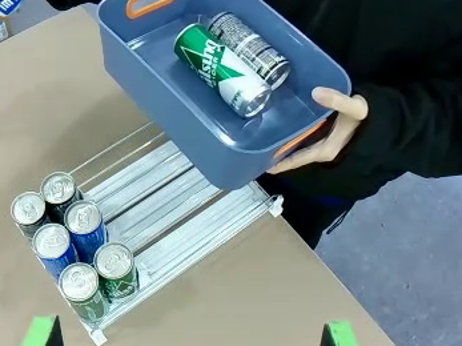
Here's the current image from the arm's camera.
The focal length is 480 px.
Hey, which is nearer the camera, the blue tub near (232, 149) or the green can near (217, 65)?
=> The blue tub.
